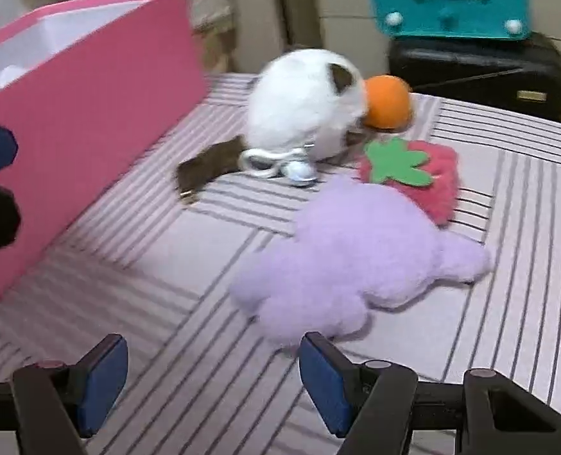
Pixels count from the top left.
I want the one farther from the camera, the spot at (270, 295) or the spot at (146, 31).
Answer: The spot at (146, 31)
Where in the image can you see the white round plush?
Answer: (303, 107)
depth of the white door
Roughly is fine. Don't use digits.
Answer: Not visible
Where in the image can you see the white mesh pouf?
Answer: No white mesh pouf in this image
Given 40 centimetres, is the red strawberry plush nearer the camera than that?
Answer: Yes
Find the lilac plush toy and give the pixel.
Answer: (348, 268)
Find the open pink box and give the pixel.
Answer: (92, 120)
